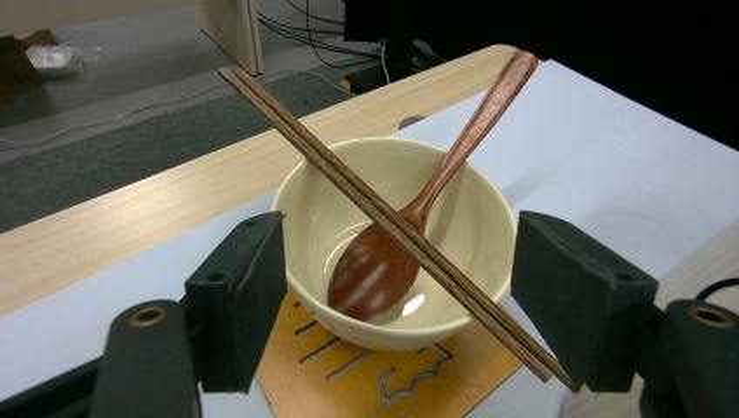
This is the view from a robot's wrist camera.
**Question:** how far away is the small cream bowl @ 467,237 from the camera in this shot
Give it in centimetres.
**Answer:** About 22.1 centimetres

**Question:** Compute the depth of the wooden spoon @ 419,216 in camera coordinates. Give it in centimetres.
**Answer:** About 20.8 centimetres

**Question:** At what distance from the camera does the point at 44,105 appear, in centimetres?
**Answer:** About 137.8 centimetres

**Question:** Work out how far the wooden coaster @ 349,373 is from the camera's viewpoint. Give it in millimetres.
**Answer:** About 197 millimetres

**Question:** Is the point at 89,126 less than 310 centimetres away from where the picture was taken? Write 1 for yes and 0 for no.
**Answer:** 1

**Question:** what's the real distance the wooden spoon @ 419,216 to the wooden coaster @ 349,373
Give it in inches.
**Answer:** About 3.6 inches

